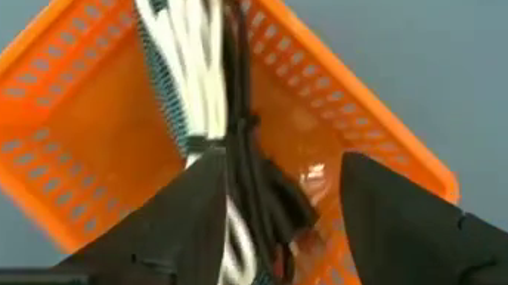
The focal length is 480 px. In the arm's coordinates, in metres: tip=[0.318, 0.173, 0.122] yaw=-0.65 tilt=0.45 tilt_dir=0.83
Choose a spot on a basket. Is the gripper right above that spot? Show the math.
Basket: at (31, 59)
Spot straight below the gripper: (264, 158)
Gap right in the image ≈ -0.086 m
Gap up in the image ≈ 0.037 m
Image right, in the arm's axes = (cos(yaw), sin(yaw)) = (cos(-0.65), sin(-0.65)) = (0.796, -0.605)
Image up, in the arm's axes = (-sin(yaw), cos(yaw)) = (0.605, 0.796)
Move = gap right × image right + gap up × image up = -0.086 × (0.796, -0.605) + 0.037 × (0.605, 0.796) = (-0.046, 0.081) m
Goal = tip + move = (0.318, 0.173) + (-0.046, 0.081) = (0.272, 0.254) m
Length of the move = √((-0.046)² + 0.081²) = 0.093 m
Lined up (within 0.02 m)? 0.093 ≥ 0.02, so no
